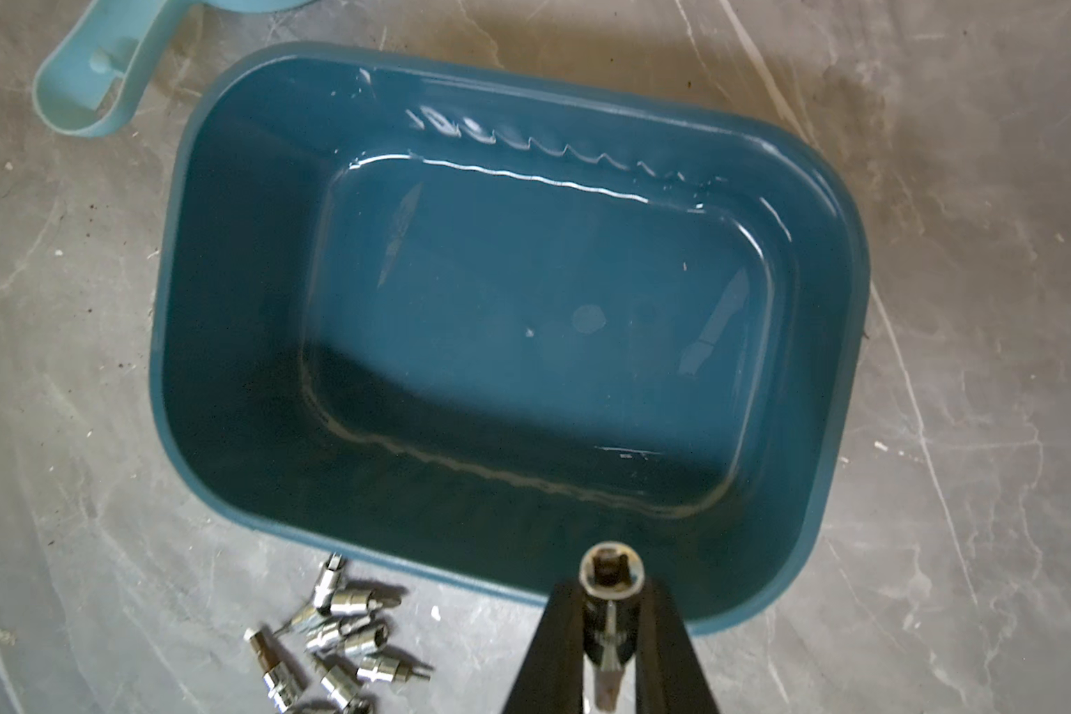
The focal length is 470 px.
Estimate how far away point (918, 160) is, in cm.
21.3
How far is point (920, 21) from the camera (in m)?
0.211
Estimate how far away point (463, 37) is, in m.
0.231
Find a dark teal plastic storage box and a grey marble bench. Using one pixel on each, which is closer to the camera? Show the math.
Dark teal plastic storage box: at (851, 319), depth ≈ 15.8 cm
Grey marble bench: at (1005, 456), depth ≈ 21.4 cm
Comparison: 15.8 < 21.4
Closer to the camera: dark teal plastic storage box
